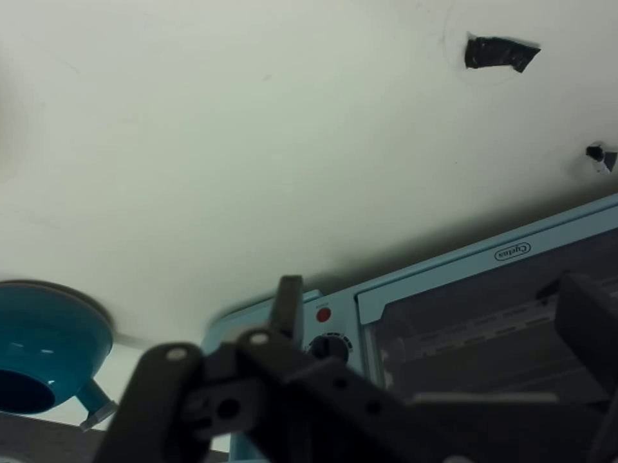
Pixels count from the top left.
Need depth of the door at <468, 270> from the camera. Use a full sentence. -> The door at <468, 270> is at a depth of 13.4 in.
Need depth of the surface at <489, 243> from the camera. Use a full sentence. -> The surface at <489, 243> is at a depth of 13.6 in.
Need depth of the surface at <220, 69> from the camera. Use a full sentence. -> The surface at <220, 69> is at a depth of 11.3 in.
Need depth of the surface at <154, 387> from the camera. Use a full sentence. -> The surface at <154, 387> is at a depth of 3.9 in.
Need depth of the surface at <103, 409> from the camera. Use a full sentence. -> The surface at <103, 409> is at a depth of 18.9 in.
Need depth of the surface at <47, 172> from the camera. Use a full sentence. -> The surface at <47, 172> is at a depth of 13.3 in.
